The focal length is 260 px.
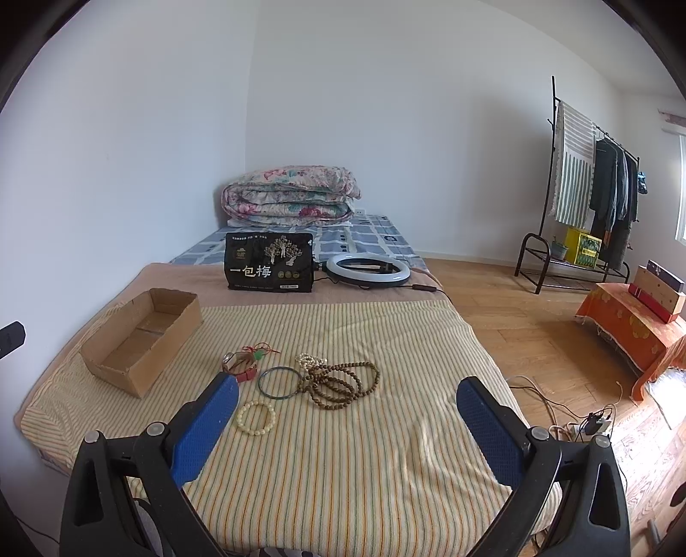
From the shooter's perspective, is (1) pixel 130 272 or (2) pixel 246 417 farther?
(1) pixel 130 272

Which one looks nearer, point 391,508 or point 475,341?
point 391,508

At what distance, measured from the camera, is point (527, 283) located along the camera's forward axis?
1702mm

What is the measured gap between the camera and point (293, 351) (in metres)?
0.47

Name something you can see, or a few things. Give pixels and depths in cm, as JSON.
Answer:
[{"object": "red-strapped watch", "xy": [240, 364], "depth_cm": 42.6}]

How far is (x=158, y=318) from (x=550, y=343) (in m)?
1.59

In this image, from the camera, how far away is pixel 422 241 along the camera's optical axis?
6.364ft

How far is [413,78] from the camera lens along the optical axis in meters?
1.35

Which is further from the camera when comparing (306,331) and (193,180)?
(193,180)

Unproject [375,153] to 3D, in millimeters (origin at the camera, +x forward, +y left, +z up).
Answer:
(1630, -219, 1004)

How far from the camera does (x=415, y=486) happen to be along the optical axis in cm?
25.3

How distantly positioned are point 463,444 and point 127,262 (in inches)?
39.28

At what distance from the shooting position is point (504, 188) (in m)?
1.71

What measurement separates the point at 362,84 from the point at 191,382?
1941 millimetres

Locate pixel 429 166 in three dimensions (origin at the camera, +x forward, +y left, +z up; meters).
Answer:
(1.669, -0.617, 0.945)

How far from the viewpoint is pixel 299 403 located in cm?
36.6

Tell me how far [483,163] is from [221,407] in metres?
2.19

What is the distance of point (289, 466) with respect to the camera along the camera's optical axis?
0.894 ft
